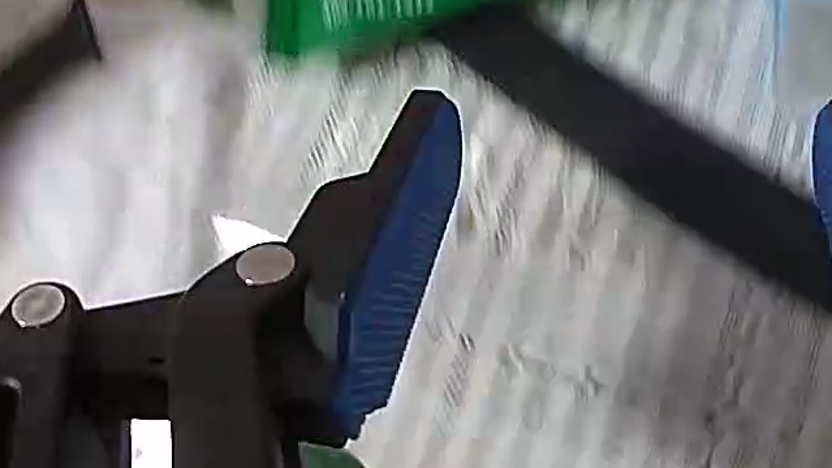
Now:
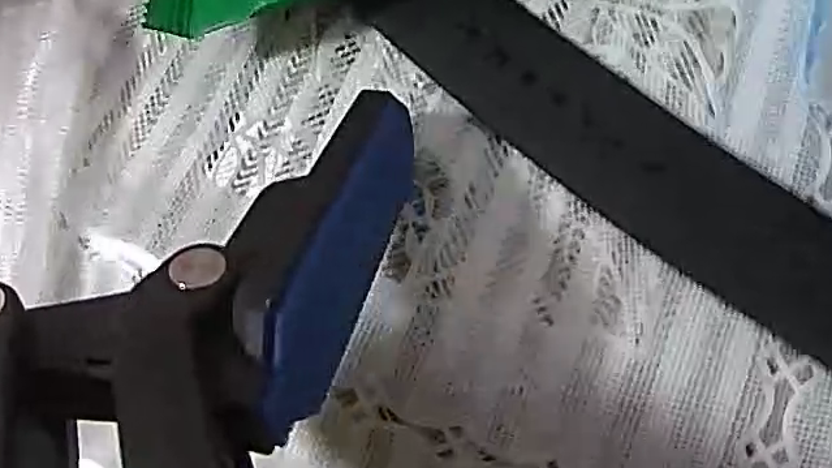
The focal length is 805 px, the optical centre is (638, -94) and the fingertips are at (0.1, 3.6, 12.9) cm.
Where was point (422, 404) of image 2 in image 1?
[490, 331]
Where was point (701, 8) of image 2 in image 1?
[693, 23]
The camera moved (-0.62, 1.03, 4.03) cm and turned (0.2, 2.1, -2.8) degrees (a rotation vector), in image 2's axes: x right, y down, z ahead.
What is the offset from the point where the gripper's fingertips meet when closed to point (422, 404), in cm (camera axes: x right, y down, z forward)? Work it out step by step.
In image 1: (490, 331)
Lens distortion: too large to triangulate
Estimated depth ≈ 9.4 cm
Right of the camera ≈ -3.0 cm
Down from the camera ≈ 7.0 cm
From the fingertips = (right, down, depth) - fingertips = (-3.0, 7.0, 9.4) - (0.1, 3.6, 12.9) = (-3.1, 3.4, -3.5) cm
Between the fingers? no
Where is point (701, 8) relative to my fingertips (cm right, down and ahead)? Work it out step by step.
In image 1: (693, 23)
Lens distortion: small
Without the rotation = (693, 23) rotated by (-0.2, -2.1, 2.8) degrees = (658, 27)
Parallax in x = 658 - 701 = -43 px
Pixels from centre = 658 - 638 = 20 px
Depth = (focal length × move right - pixels from centre × move ahead) / parallax = (805 × (-0.62) - 20 × 4.03) / (-43) = (-499.1 - 80.6) / (-43) = -579.7 / (-43) = 13.5 cm
Right of the camera = (x - centre x) × depth / focal length = (701 - 638) × 13.5 / 805 = 1.1 cm
Down from the camera = (y - centre y) × depth / focal length = (8 - (-94)) × 13.5 / 805 = 1.7 cm
From the fingertips = (right, down, depth) - fingertips = (1.1, 1.7, 13.5) - (0.1, 3.6, 12.9) = (1.0, -1.9, 0.6) cm
Between the fingers? maybe
